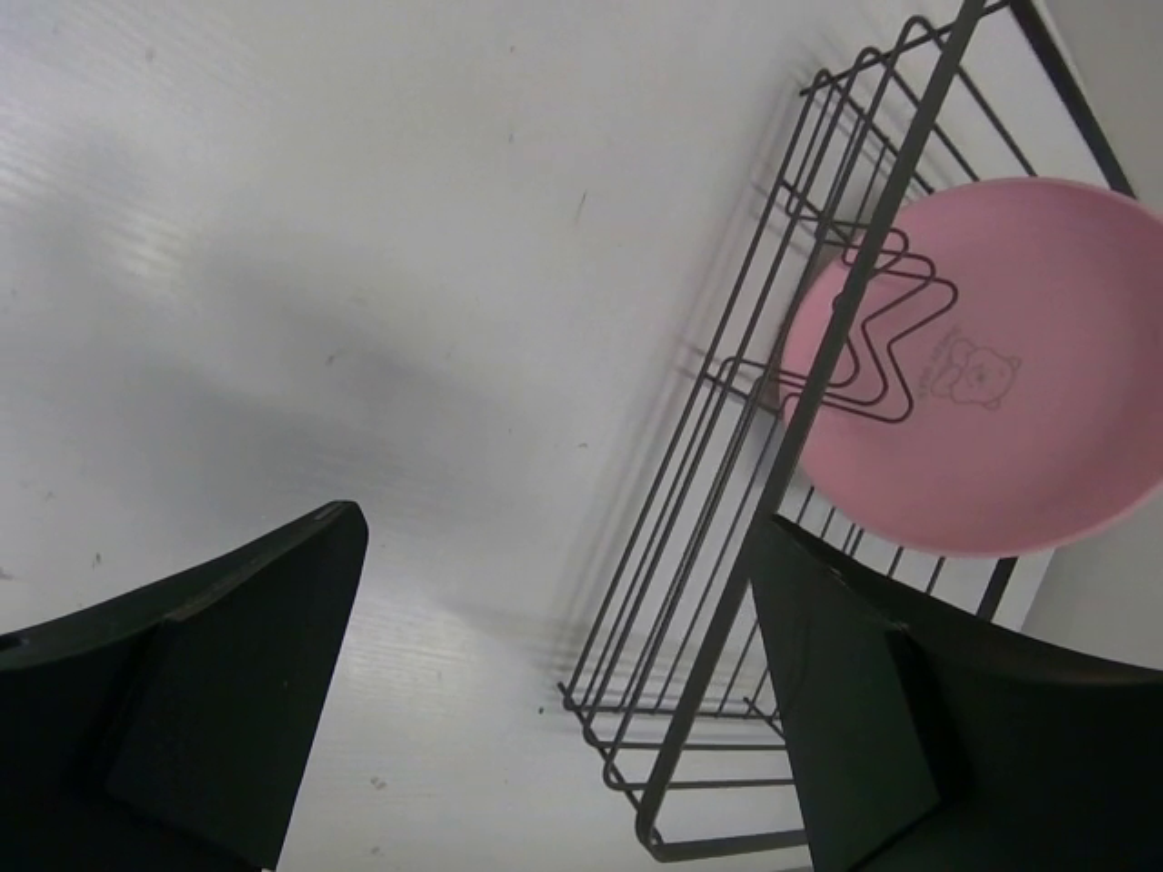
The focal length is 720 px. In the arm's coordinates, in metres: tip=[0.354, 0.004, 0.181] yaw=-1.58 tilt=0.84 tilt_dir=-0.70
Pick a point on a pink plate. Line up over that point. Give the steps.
Pink plate: at (1027, 445)
Going straight down, the gripper lands at: (319, 389)
Gap right in the picture ≈ 0.323 m
Gap up in the picture ≈ -0.043 m
Picture right, in the arm's axes = (cos(yaw), sin(yaw)) = (cos(-1.58), sin(-1.58)) = (-0.009, -1.000)
Picture up, in the arm's axes = (-sin(yaw), cos(yaw)) = (1.000, -0.009)
Move = gap right × picture right + gap up × picture up = 0.323 × (-0.009, -1.000) + (-0.043) × (1.000, -0.009) = (-0.046, -0.323) m
Goal = tip + move = (0.354, 0.004) + (-0.046, -0.323) = (0.308, -0.319) m
Distance to move = √((-0.046)² + (-0.323)²) = 0.326 m
Lined up already (within 0.02 m)? 0.326 ≥ 0.02, so no
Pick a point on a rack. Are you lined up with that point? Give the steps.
Rack: at (709, 725)
Going straight down, the gripper lands at: (319, 389)
Gap right in the picture ≈ 0.240 m
Gap up in the picture ≈ -0.262 m
Picture right, in the arm's axes = (cos(yaw), sin(yaw)) = (cos(-1.58), sin(-1.58)) = (-0.009, -1.000)
Picture up, in the arm's axes = (-sin(yaw), cos(yaw)) = (1.000, -0.009)
Move = gap right × picture right + gap up × picture up = 0.240 × (-0.009, -1.000) + (-0.262) × (1.000, -0.009) = (-0.264, -0.238) m
Goal = tip + move = (0.354, 0.004) + (-0.264, -0.238) = (0.090, -0.234) m
Distance to move = √((-0.264)² + (-0.238)²) = 0.355 m
Lined up (within 0.02 m)? 0.355 ≥ 0.02, so no
